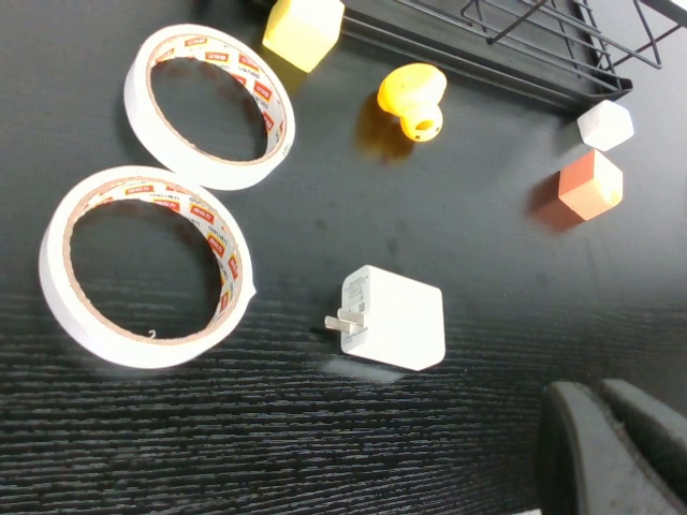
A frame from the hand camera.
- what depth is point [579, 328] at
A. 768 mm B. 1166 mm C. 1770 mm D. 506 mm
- D. 506 mm
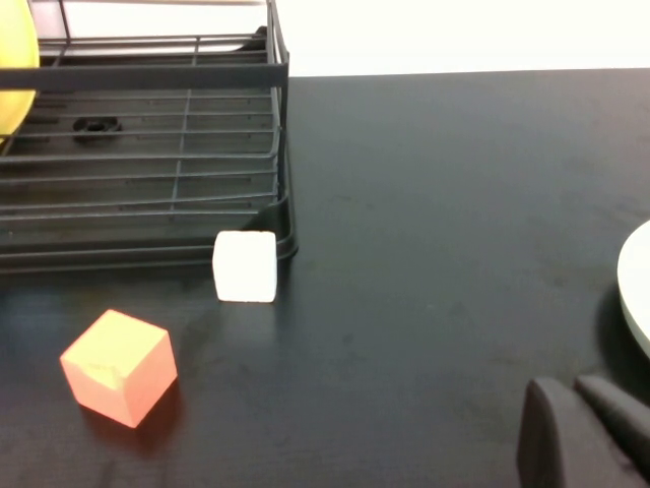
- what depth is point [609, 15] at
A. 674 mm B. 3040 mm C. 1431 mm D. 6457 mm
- A. 674 mm
